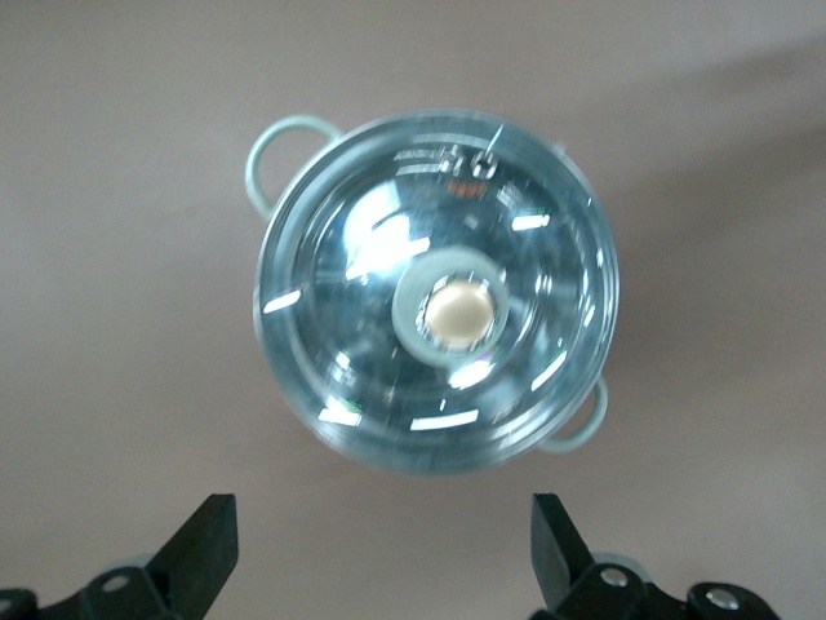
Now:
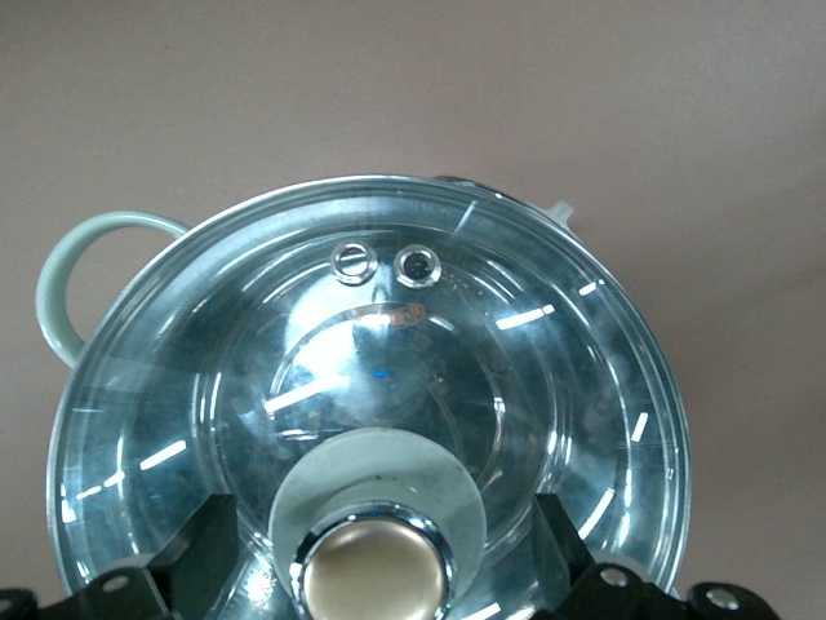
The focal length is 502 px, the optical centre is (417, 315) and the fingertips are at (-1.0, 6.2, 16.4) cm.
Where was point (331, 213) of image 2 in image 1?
[435, 129]
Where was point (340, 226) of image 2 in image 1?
[439, 137]
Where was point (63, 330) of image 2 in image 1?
[257, 193]
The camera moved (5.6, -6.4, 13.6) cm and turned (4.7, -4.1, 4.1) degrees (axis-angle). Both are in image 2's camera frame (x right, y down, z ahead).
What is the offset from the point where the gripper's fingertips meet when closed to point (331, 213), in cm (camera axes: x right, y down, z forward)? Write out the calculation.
Same point in image 1: (435, 129)
Lens distortion: small
With the camera's turn undone = (435, 129) rotated by (-4.7, 4.1, -4.1) degrees = (459, 172)
Disparity in x = 459 - 331 = 128 px
Pixels from centre = 459 - 417 = 42 px
Depth = (focal length × move right - pixels from centre × move ahead) / disparity = (502 × 5.6 - 42 × 13.6) / 128 = (2811.2 - 571.2) / 128 = 2240 / 128 = 17.5 cm
Right of the camera = (x - centre x) × depth / focal length = (331 - 417) × 17.5 / 502 = -3.0 cm
Down from the camera = (y - centre y) × depth / focal length = (213 - 315) × 17.5 / 502 = -3.6 cm
From the fingertips = (right, down, depth) - fingertips = (-3.0, -3.6, 17.5) - (-1.0, 6.2, 16.4) = (-2.0, -9.8, 1.1) cm
Is that point where the fingertips would close? no
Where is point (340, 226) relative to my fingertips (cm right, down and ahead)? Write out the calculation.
Same point in image 1: (439, 137)
Lens distortion: small
With the camera's turn undone = (439, 137) rotated by (-4.7, 4.1, -4.1) degrees = (463, 179)
Disparity in x = 463 - 340 = 123 px
Pixels from centre = 463 - 417 = 46 px
Depth = (focal length × move right - pixels from centre × move ahead) / disparity = (502 × 5.6 - 46 × 13.6) / 123 = (2811.2 - 625.6) / 123 = 2185.6 / 123 = 17.8 cm
Right of the camera = (x - centre x) × depth / focal length = (340 - 417) × 17.8 / 502 = -2.7 cm
Down from the camera = (y - centre y) × depth / focal length = (226 - 315) × 17.8 / 502 = -3.2 cm
From the fingertips = (right, down, depth) - fingertips = (-2.7, -3.2, 17.8) - (-1.0, 6.2, 16.4) = (-1.7, -9.4, 1.4) cm
Is that point where the fingertips would close? no
